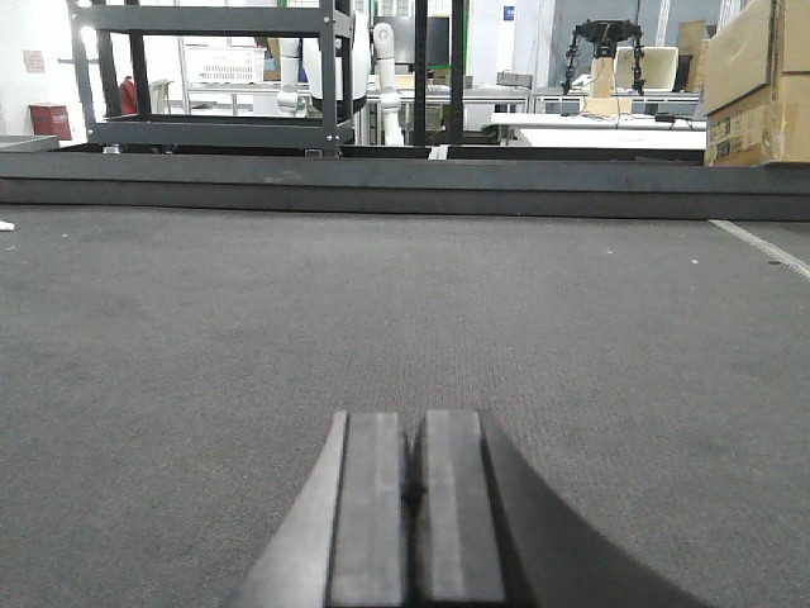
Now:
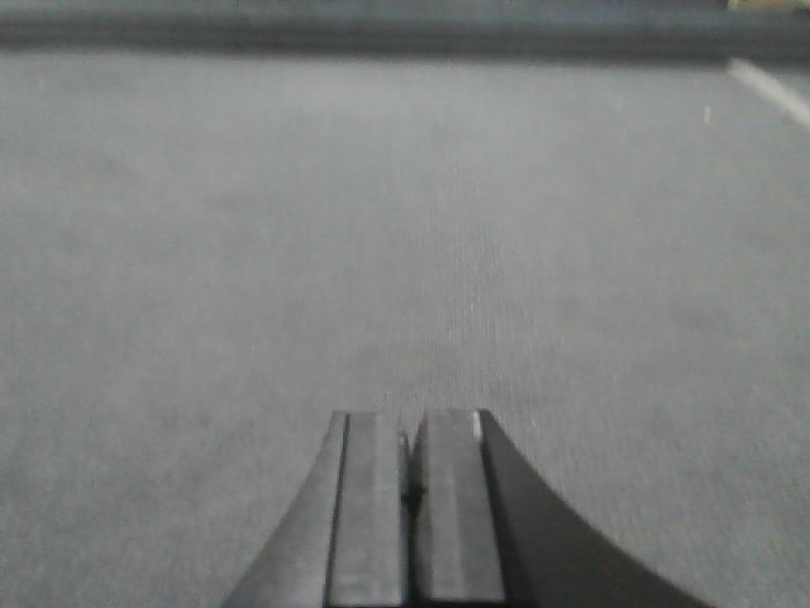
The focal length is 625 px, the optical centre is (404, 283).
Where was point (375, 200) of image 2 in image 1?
[377, 335]
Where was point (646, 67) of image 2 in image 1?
[631, 223]
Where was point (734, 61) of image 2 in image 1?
[717, 222]
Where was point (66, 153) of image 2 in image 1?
[78, 296]
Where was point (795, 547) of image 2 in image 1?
out of view
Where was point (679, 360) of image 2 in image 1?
[696, 484]
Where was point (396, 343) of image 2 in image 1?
hidden
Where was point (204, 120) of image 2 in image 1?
[214, 267]
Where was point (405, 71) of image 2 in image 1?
[406, 227]
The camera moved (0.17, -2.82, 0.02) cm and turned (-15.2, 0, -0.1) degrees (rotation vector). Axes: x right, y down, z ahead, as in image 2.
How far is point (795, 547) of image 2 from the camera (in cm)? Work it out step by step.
Match in image 1: out of view, so can't triangulate
Depth ≈ 25.8 cm
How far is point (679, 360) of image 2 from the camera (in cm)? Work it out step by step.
Match in image 1: (696, 484)
Lens distortion: small
With the camera's turn undone = (696, 484) rotated by (15.2, 0, 0.1) degrees = (682, 312)
Shift in y = 312 − 360 = -48 px
Pixels from centre = 312 − 283 = 29 px
Depth = (focal length × move down − pixels from centre × move ahead) / shift = (625 × (-2.82) − 29 × 0.02) / (-48) = (-1762.5 − 0.58) / (-48) = -1763.08 / (-48) = 36.7 cm
